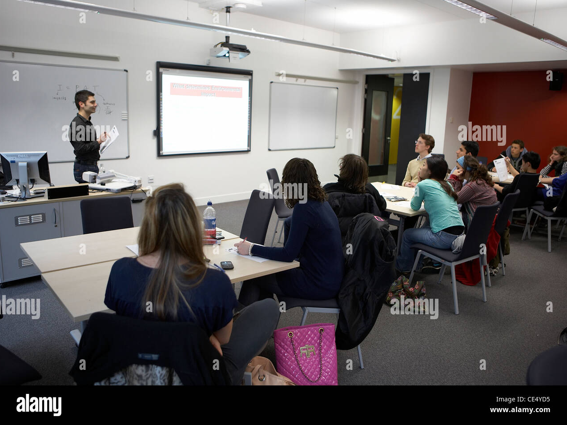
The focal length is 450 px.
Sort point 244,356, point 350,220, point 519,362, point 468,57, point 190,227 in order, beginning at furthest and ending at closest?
point 468,57, point 350,220, point 519,362, point 244,356, point 190,227

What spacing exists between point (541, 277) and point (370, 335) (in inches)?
97.1

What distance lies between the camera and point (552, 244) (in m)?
5.92

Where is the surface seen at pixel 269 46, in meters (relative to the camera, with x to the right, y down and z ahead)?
(-0.24, -2.90, 7.81)

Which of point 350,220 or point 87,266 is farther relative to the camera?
point 350,220

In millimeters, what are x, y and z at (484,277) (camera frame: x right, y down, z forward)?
(2054, 666, 4579)

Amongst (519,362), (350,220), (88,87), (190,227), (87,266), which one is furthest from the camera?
(88,87)

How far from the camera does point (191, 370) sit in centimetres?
150

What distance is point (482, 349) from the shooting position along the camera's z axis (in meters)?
3.21

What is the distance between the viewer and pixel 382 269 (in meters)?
2.55

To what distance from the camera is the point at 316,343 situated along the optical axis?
8.25ft

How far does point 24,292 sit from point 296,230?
272 cm

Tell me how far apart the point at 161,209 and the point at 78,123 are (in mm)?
3351

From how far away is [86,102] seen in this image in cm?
453

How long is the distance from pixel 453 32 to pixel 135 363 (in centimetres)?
754

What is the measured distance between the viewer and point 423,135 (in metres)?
5.60

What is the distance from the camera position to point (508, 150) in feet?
24.5

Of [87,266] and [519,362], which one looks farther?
[519,362]

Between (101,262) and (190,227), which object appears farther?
(101,262)

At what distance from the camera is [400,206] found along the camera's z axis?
4.43 m

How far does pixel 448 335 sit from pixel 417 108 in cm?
607

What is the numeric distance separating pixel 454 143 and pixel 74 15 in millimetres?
6640

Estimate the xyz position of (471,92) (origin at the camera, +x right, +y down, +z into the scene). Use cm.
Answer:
(373, -238, 890)
